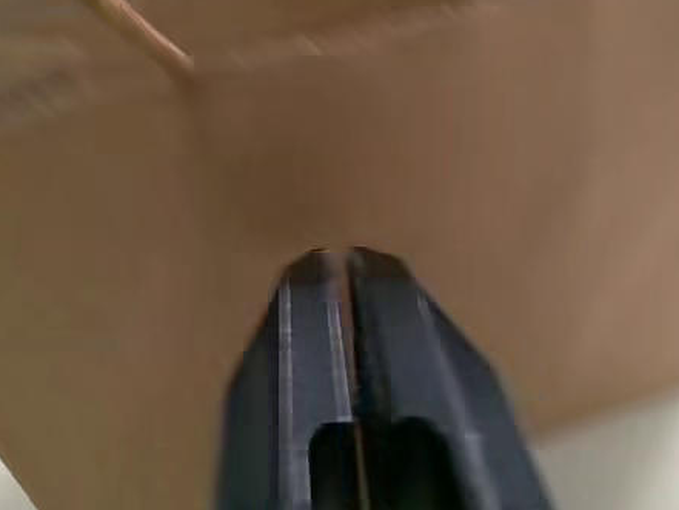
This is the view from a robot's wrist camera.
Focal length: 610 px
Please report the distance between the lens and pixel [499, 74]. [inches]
~4.0 inches
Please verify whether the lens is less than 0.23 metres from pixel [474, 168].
yes
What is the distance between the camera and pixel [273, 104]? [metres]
~0.091 metres
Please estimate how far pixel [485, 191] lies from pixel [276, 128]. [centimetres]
~4.2 centimetres
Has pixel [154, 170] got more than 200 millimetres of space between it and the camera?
no
